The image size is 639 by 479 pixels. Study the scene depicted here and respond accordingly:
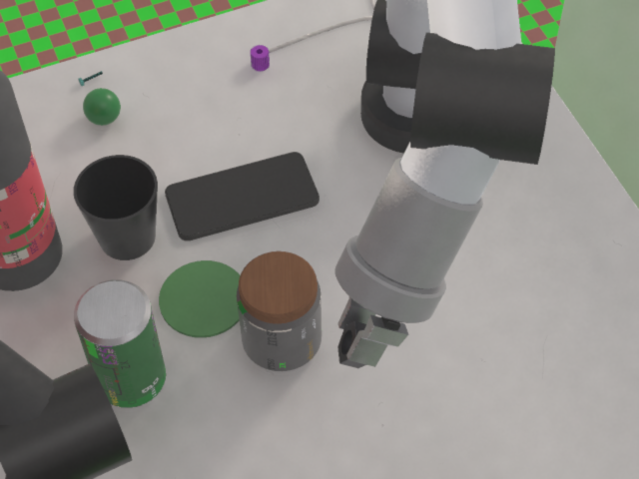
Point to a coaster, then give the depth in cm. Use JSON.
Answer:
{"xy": [201, 298], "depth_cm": 121.0}

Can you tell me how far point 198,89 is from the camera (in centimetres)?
137.0

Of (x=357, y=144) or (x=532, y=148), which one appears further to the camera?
(x=357, y=144)

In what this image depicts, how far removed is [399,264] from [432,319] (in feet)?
0.92

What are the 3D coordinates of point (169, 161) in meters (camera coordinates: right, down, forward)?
(-0.158, -0.082, 1.313)

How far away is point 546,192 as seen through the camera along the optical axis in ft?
4.21

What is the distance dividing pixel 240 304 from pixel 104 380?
0.14 meters

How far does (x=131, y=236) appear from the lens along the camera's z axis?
1199 millimetres

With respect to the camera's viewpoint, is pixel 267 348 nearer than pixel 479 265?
Yes

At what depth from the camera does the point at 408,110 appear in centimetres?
128.9

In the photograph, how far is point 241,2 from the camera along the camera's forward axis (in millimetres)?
2605

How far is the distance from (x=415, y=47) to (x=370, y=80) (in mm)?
64

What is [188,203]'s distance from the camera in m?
1.27

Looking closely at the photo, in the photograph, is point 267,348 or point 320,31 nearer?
point 267,348

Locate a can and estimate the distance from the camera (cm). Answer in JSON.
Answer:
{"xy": [121, 341], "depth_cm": 105.0}

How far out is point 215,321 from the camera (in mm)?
1195

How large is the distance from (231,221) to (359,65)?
0.26 m

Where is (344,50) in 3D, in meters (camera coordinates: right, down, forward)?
(0.029, -0.212, 1.401)

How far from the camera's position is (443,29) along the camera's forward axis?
35.07 inches
